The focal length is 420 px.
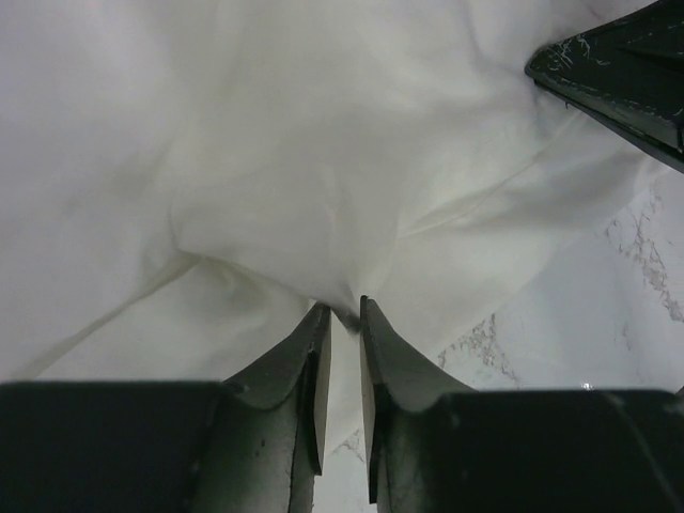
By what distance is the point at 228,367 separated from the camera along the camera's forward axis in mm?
164

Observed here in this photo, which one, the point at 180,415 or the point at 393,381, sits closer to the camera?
the point at 180,415

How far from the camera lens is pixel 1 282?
133 mm

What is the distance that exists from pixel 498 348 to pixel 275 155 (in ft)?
0.485

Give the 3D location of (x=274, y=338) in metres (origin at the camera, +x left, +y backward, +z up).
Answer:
(0.030, -0.171, -0.033)

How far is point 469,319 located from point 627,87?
116mm

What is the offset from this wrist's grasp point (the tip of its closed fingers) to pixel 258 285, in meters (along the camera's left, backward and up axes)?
(0.034, -0.017, 0.008)

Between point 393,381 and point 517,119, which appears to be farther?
point 517,119

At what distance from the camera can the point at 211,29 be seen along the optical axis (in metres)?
0.148

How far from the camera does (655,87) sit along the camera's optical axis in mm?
160

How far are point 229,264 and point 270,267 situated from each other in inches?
0.62

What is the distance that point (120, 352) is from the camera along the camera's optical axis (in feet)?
0.486

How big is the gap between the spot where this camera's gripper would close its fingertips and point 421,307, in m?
0.053

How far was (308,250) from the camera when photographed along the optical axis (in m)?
0.167

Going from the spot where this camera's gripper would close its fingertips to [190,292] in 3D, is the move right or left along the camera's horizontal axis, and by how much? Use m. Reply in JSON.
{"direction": "left", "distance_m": 0.058}

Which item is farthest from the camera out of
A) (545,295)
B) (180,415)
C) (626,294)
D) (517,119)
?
(626,294)

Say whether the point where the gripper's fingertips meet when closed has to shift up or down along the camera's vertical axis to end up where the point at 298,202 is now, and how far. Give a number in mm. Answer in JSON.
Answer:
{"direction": "up", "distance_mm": 41}

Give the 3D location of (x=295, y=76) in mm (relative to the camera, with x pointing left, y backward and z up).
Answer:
(21, -163, 71)

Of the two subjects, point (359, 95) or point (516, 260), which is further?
point (516, 260)

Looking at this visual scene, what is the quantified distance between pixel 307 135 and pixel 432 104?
5.6 cm

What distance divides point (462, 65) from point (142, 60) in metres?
0.128

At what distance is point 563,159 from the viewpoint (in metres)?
0.208

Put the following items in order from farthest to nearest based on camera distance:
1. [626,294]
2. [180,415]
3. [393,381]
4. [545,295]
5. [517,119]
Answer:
[626,294], [545,295], [517,119], [393,381], [180,415]

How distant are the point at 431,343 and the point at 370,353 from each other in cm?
10.4

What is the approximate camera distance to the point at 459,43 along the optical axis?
0.589 feet

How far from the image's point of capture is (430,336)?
191mm

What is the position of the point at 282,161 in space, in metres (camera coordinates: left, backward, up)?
(0.026, -0.166, 0.038)
